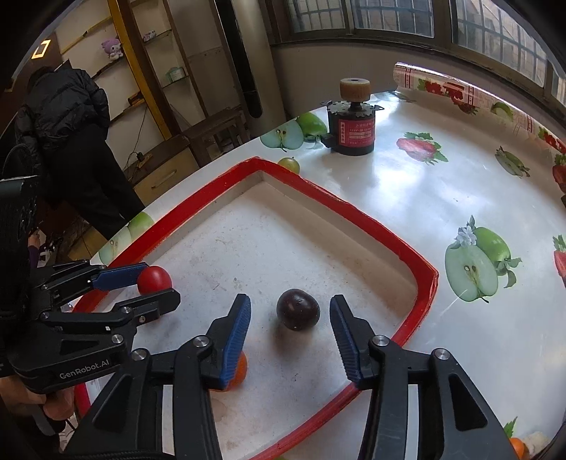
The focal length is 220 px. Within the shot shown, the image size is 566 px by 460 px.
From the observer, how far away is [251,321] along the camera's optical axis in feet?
0.474

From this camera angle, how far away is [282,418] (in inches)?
4.06

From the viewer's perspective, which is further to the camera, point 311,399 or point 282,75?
point 282,75

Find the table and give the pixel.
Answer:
(425, 184)

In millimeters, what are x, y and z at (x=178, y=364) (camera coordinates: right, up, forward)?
(-39, -43, 61)

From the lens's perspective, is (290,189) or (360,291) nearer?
(360,291)

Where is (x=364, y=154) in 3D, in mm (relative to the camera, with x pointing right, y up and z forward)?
(92, 108, 237)

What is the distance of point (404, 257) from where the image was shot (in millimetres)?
130

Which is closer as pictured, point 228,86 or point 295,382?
point 295,382

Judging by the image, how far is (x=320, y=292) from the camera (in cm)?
14.8

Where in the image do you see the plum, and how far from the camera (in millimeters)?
(298, 309), 122 millimeters

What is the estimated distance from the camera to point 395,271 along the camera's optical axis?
143 mm

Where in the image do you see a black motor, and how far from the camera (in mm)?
(352, 133), 215 mm

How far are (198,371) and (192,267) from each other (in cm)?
13.4

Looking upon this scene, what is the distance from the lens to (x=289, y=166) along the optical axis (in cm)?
21.2

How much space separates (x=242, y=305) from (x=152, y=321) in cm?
11.2

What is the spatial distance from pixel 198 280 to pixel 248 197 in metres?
0.099

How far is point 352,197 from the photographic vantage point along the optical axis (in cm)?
20.0

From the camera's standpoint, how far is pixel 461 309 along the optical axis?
118 millimetres

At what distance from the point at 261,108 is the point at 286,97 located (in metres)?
0.368
